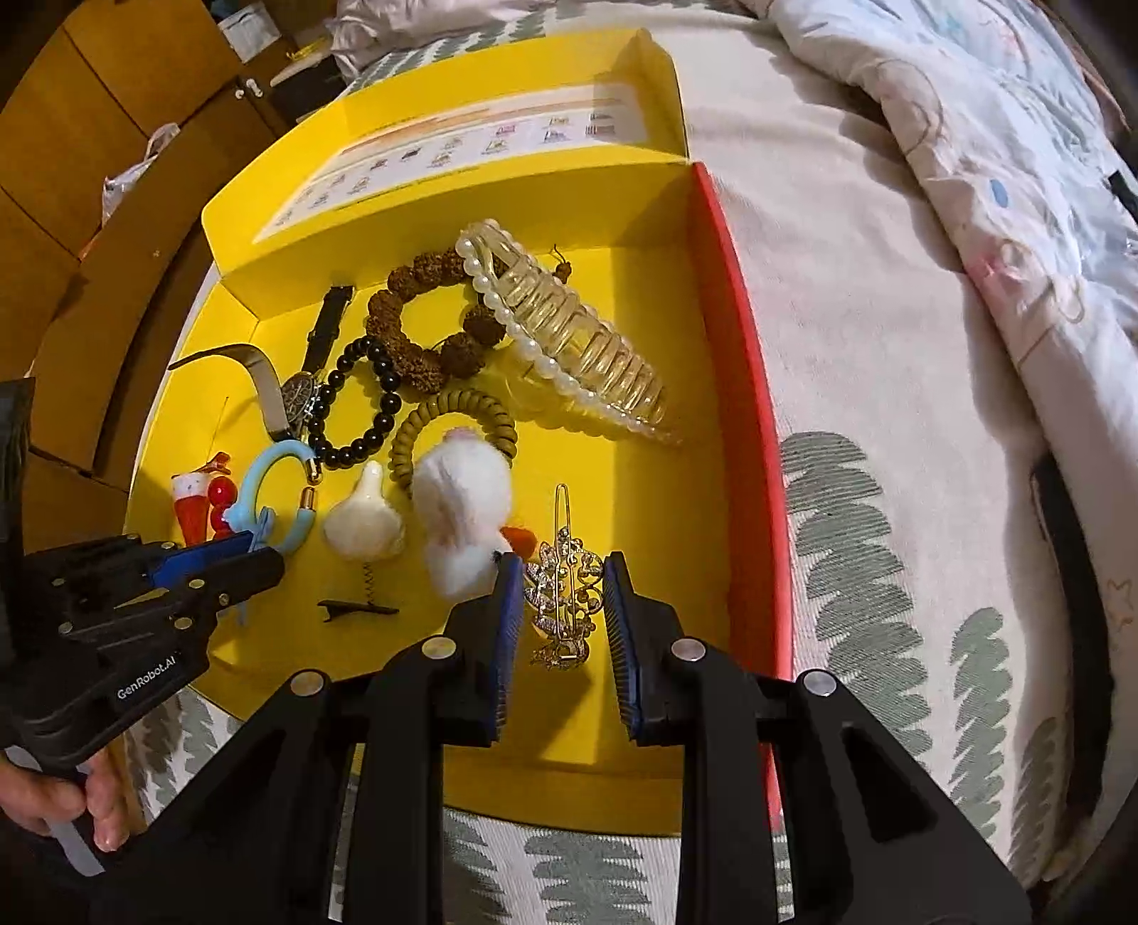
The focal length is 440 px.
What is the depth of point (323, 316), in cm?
23.7
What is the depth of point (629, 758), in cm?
12.6
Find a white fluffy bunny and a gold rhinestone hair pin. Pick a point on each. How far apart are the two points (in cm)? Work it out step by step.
White fluffy bunny: at (460, 486), depth ≈ 12.5 cm
Gold rhinestone hair pin: at (562, 583), depth ≈ 12.0 cm
Offset in the image plane ≈ 4.0 cm
Depth offset = 12.5 − 12.0 = 0.5 cm
Straight-line distance = √(offset in the image plane² + depth offset²) = √(4.0² + 0.5²) = 4.0 cm
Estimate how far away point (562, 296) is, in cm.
14.6
